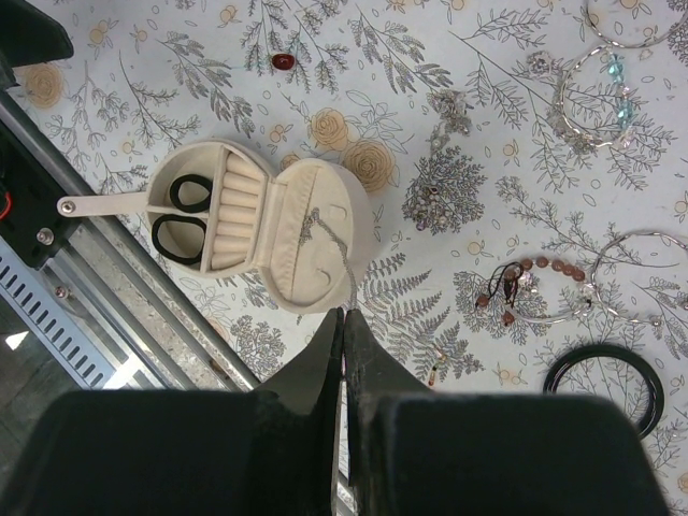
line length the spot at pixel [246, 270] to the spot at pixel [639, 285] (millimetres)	275
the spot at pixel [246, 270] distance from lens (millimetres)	309
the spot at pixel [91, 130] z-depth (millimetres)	353
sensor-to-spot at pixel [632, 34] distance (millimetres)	272
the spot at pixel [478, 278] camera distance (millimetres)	305
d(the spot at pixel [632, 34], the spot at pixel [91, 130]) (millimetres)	413
